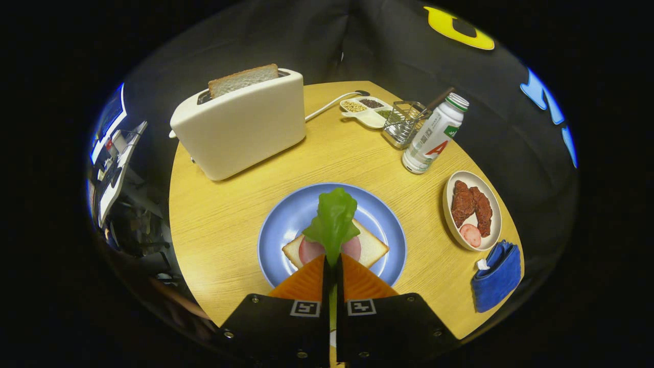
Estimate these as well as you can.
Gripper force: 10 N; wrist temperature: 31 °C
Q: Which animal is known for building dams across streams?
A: The beaver
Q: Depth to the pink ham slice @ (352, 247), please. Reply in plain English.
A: Around 7.7 inches.
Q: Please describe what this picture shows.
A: A gripper holds a green leaf over a slice of bread with a pink round slice on a plate, on a table that also holds a toaster, a can-like container, a bowl of food and a blue cloth.
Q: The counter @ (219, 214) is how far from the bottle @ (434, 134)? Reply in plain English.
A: My estimate is 15.3 inches.
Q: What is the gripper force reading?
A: 10 N
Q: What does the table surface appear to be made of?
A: It appears to be made of light-coloured wood.
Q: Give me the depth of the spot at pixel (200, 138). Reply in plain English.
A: I'd say 6.7 inches.
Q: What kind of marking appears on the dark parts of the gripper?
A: They bear square black-and-white markers.
